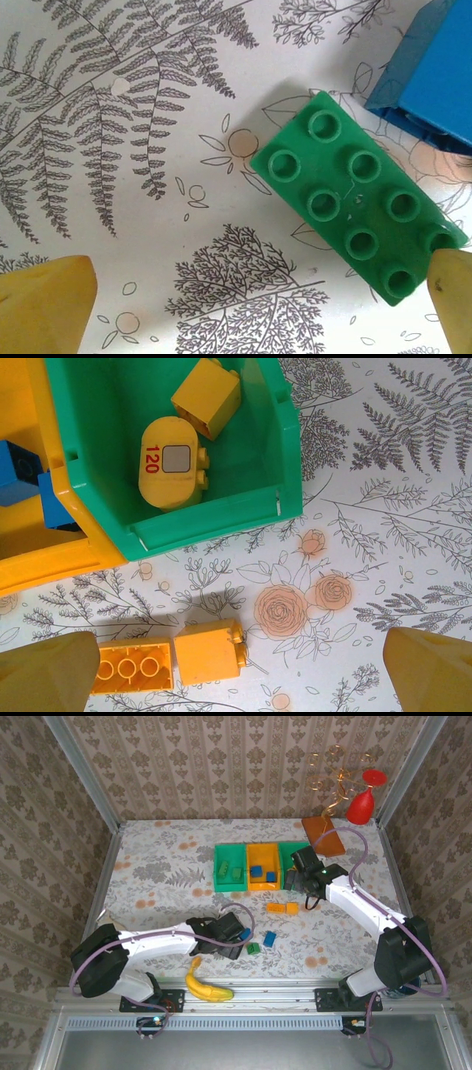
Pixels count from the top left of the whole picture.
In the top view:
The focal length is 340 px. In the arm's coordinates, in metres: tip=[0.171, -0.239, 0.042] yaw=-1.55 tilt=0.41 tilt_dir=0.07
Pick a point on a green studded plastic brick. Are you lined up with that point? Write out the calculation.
Green studded plastic brick: at (356, 197)
Where the gripper would land: (262, 237)
Error right in the image ≈ 0.029 m
Error up in the image ≈ 0.018 m
Image right, in the arm's axes = (cos(yaw), sin(yaw)) = (cos(-1.55), sin(-1.55)) = (0.021, -1.000)
Image up, in the arm's axes = (-sin(yaw), cos(yaw)) = (1.000, 0.021)
Move = error right × image right + error up × image up = 0.029 × (0.021, -1.000) + 0.018 × (1.000, 0.021) = (0.019, -0.029) m
Goal = tip + move = (0.171, -0.239) + (0.019, -0.029) = (0.190, -0.268) m
Distance to move = √(0.019² + (-0.029)²) = 0.035 m
Lined up (within 0.02 m)? 0.035 ≥ 0.02, so no
